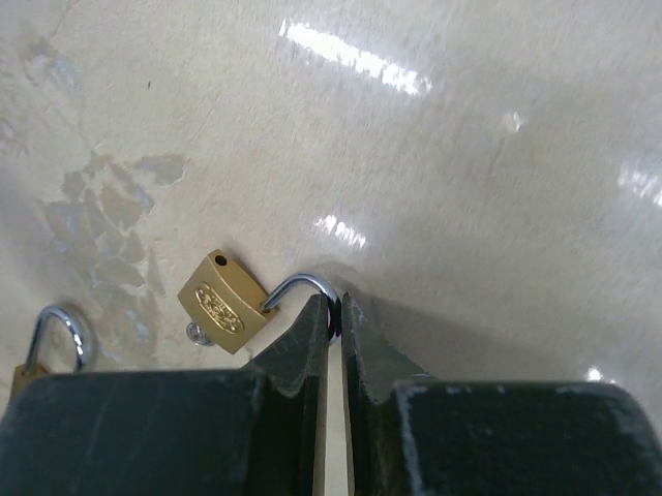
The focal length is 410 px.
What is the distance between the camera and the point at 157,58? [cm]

Looking through the camera, the point at 157,58 is about 17.2 centimeters away.

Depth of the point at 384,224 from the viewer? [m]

The depth of the point at 384,224 is 0.144 meters.

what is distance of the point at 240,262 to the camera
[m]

The depth of the point at 240,262 is 0.176 meters.

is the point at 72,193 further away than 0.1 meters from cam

yep

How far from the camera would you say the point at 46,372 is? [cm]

The point at 46,372 sits 26.7 centimeters from the camera.

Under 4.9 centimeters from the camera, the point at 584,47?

nope

